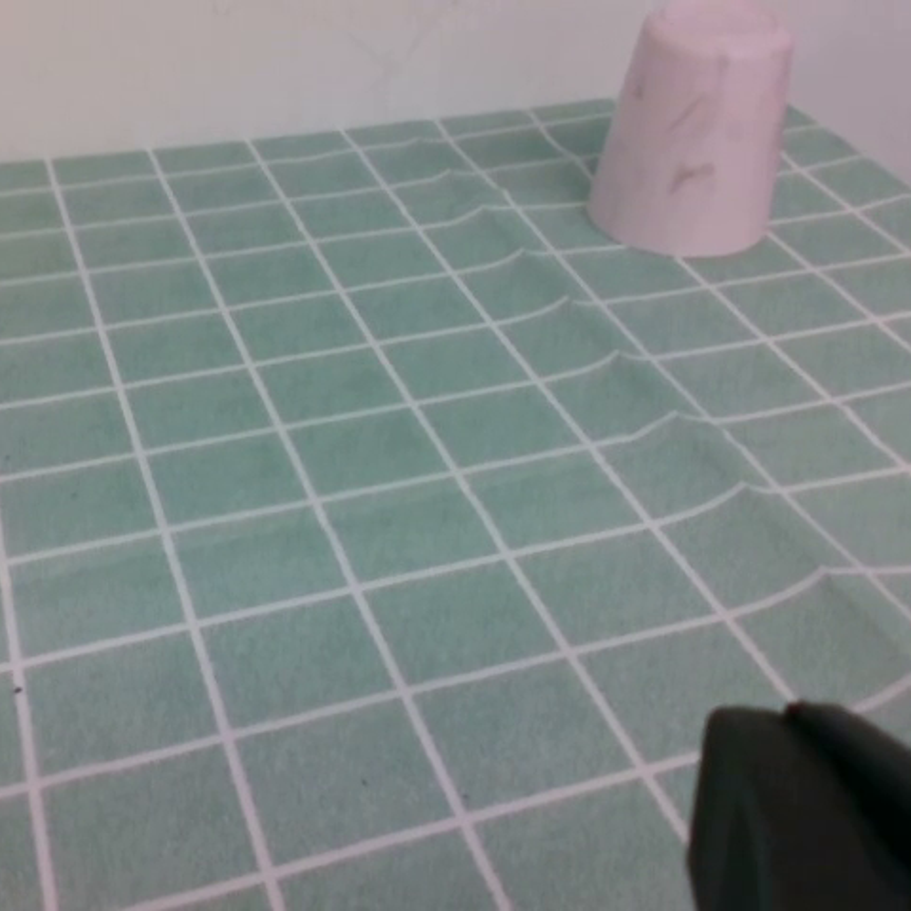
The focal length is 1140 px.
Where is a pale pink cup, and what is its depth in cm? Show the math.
Pixel: (693, 135)
Edges: (615, 110), (781, 140)
Apparent size = √((781 − 615)² + (140 − 110)²) = 169 px
Real size ≈ 6.3 cm
Depth = focal length × real size ÷ apparent size = 1140 × 6.3 ÷ 169 = 42.5 cm
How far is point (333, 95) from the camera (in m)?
0.517
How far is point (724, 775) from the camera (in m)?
0.106
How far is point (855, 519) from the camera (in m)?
0.341
